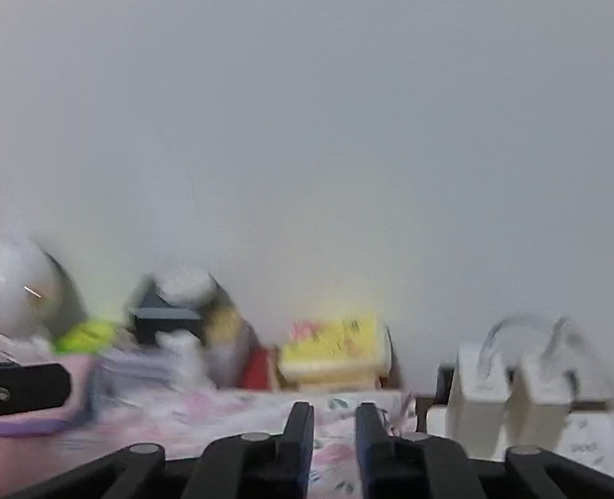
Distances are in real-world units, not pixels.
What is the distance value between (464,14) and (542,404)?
0.236 metres

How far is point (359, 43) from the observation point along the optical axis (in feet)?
0.991

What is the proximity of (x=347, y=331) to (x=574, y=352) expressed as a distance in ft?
0.567

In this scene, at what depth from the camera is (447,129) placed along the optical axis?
311 millimetres

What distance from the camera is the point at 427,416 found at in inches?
12.72

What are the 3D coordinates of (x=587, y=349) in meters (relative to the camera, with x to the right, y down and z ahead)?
(0.210, 0.071, 0.335)

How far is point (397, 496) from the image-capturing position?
0.088m

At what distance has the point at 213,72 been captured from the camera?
12.88 inches

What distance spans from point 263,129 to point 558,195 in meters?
0.202

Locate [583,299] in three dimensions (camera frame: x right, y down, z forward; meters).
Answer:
(0.198, 0.032, 0.327)

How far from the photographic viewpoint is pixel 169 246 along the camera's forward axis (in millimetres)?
381

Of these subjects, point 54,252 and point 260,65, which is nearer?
point 260,65

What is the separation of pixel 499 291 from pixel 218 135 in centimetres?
22.4

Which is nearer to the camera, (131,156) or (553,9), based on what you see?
(553,9)

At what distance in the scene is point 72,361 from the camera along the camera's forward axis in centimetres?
34.5

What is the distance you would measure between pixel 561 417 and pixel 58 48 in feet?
1.409

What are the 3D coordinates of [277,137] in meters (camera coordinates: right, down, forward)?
(-0.020, -0.075, 0.336)

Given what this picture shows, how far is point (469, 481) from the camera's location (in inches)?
2.91

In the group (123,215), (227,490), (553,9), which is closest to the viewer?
(227,490)

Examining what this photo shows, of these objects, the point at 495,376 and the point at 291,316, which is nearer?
the point at 495,376

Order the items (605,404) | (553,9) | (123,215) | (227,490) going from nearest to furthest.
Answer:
(227,490) → (553,9) → (605,404) → (123,215)

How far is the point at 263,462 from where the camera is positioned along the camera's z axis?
0.092 m

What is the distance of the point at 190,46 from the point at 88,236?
176mm
